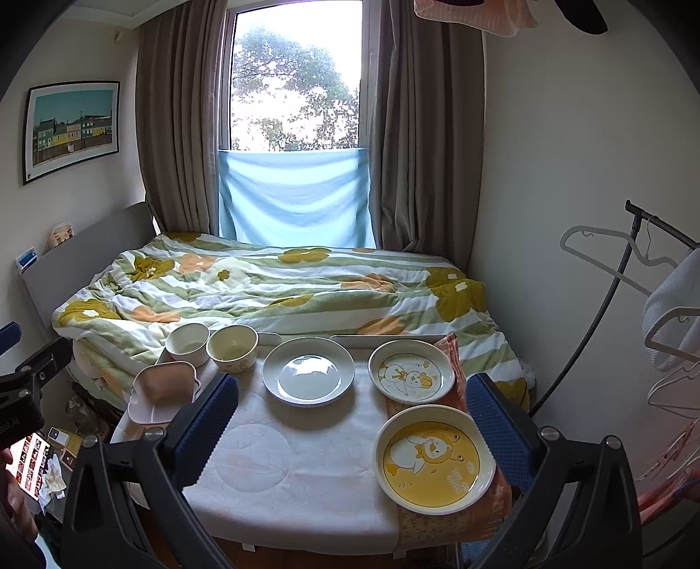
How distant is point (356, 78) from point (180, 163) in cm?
127.0

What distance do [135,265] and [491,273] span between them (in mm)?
1919

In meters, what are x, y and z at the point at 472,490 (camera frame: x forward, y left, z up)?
(0.295, -0.184, -0.287)

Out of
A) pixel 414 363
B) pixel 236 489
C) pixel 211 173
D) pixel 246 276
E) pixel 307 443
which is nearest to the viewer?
pixel 236 489

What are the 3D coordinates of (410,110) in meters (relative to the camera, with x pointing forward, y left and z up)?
(1.214, -0.336, 1.048)

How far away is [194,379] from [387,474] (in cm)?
37.2

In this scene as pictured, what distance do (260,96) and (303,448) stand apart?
1.917m

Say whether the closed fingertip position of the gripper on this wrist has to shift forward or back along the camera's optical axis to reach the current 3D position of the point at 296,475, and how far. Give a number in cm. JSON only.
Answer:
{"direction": "forward", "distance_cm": 21.2}

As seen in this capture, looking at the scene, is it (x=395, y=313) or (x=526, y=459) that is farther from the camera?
(x=395, y=313)

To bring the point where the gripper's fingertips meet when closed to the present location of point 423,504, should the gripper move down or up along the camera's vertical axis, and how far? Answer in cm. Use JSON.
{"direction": "down", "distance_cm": 25.8}

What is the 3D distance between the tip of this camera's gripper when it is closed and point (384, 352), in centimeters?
44.8

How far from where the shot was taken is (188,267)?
1.234 m

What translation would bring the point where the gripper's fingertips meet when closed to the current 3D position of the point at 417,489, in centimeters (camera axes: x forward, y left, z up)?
(18.3, -9.7, -24.4)

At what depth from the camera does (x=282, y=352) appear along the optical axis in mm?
559

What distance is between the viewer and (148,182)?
4.352ft

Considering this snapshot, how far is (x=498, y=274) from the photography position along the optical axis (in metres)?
1.247

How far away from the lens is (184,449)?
63 mm

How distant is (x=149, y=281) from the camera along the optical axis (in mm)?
1048

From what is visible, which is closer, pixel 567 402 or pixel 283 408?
pixel 283 408

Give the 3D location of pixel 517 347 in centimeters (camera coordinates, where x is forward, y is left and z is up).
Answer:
(102.0, -74.8, -22.0)

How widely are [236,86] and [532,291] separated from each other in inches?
82.83

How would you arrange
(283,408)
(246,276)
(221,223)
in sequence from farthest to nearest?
(221,223) → (246,276) → (283,408)

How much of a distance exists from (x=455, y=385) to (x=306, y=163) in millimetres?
1536

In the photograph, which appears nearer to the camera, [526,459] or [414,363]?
[526,459]

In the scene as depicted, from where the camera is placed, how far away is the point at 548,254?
82.5 centimetres

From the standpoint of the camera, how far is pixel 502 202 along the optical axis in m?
1.173

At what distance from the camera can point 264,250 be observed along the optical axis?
1449 millimetres
